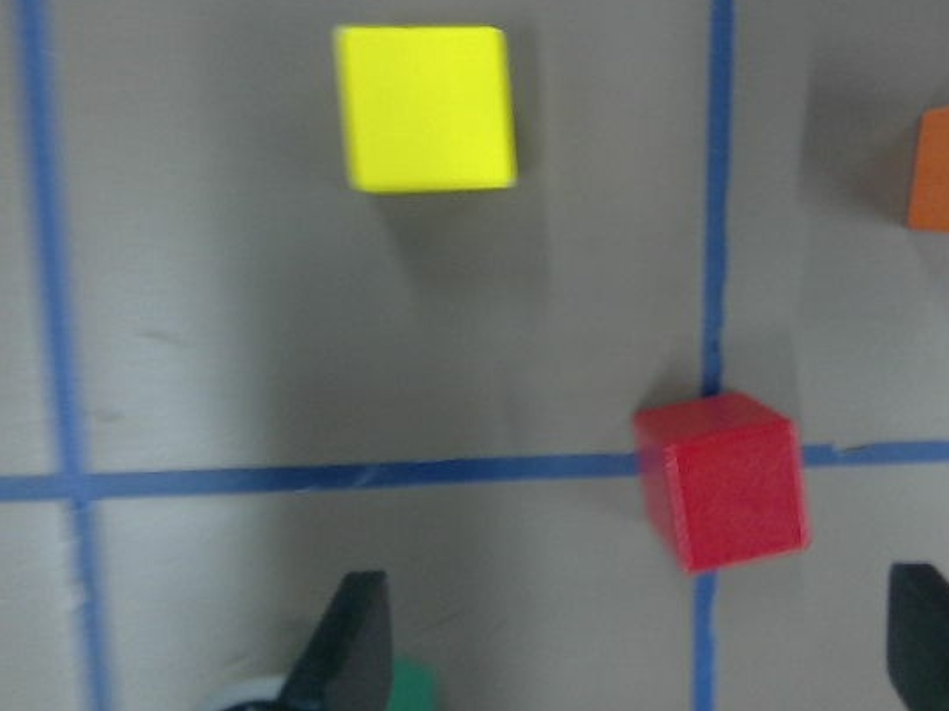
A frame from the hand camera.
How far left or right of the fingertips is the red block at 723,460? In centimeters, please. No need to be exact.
Right: 4 cm.

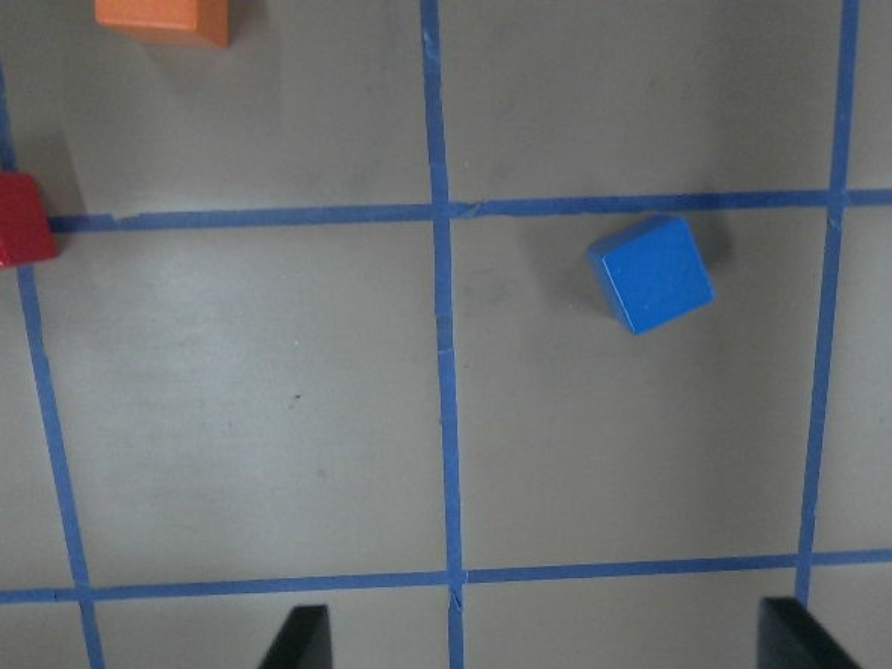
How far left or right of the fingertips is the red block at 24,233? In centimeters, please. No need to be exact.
Left: 27 cm.

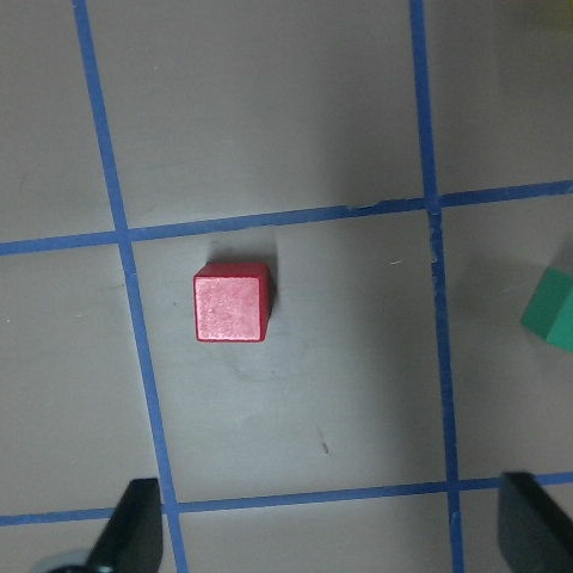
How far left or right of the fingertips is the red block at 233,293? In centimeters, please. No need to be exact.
Left: 5 cm.

